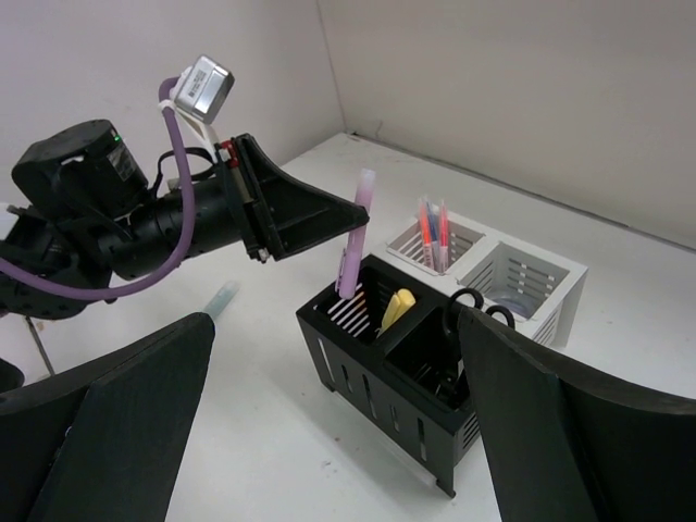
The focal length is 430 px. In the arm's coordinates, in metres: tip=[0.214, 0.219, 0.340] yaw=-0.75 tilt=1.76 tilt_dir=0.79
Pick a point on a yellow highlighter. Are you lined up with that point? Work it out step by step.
Yellow highlighter: at (402, 299)
Where the gripper would land if it went straight down: below the picture
Gap right in the picture ≈ 0.029 m
Gap up in the picture ≈ 0.191 m
Picture right, in the arm's axes = (cos(yaw), sin(yaw)) = (cos(-0.75), sin(-0.75)) = (0.732, -0.682)
Picture up, in the arm's axes = (-sin(yaw), cos(yaw)) = (0.682, 0.732)
Move = gap right · picture right + gap up · picture up = 0.029 · (0.732, -0.682) + 0.191 · (0.682, 0.732) = (0.151, 0.120) m
Target = tip + move = (0.214, 0.219) + (0.151, 0.120) = (0.365, 0.339) m
Length of the move = √(0.151² + 0.120²) = 0.193 m
Lined up (within 0.02 m)? 0.193 ≥ 0.02, so no
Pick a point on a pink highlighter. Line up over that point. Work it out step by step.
Pink highlighter: at (349, 269)
Where the gripper would land if it went straight down: below the picture
Gap right in the picture ≈ -0.015 m
Gap up in the picture ≈ 0.189 m
Picture right, in the arm's axes = (cos(yaw), sin(yaw)) = (cos(-0.75), sin(-0.75)) = (0.732, -0.682)
Picture up, in the arm's axes = (-sin(yaw), cos(yaw)) = (0.682, 0.732)
Move = gap right · picture right + gap up · picture up = -0.015 · (0.732, -0.682) + 0.189 · (0.682, 0.732) = (0.118, 0.149) m
Target = tip + move = (0.214, 0.219) + (0.118, 0.149) = (0.332, 0.368) m
Length of the move = √(0.118² + 0.149²) = 0.190 m
Already lined up (within 0.02 m)? 0.190 ≥ 0.02, so no
